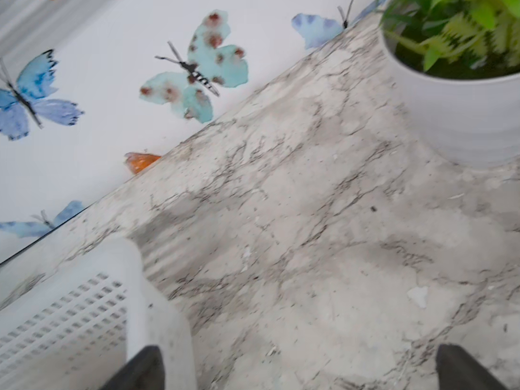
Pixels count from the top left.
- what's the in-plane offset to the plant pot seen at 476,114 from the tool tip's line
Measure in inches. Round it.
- 4 inches to the right; 2 inches up
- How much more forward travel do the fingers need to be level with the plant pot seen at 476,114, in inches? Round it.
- 5 inches
